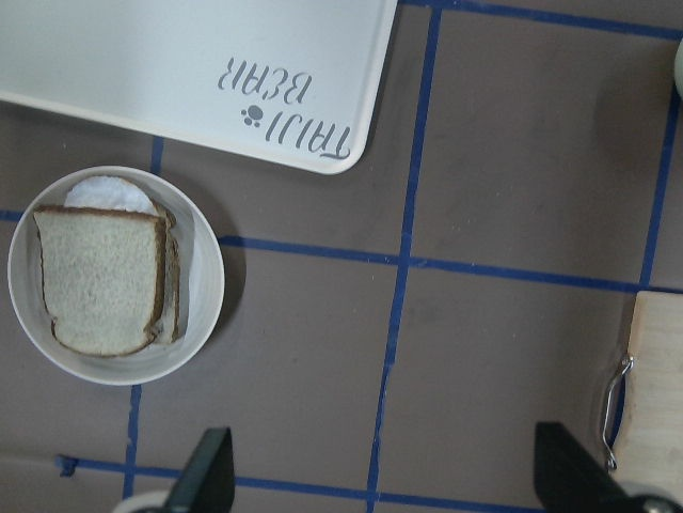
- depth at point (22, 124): 46.3cm.
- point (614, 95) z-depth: 46.3cm.
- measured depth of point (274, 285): 48.0cm.
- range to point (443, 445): 49.6cm.
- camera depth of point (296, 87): 45.8cm.
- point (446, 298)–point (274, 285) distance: 16.7cm.
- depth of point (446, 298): 48.1cm.
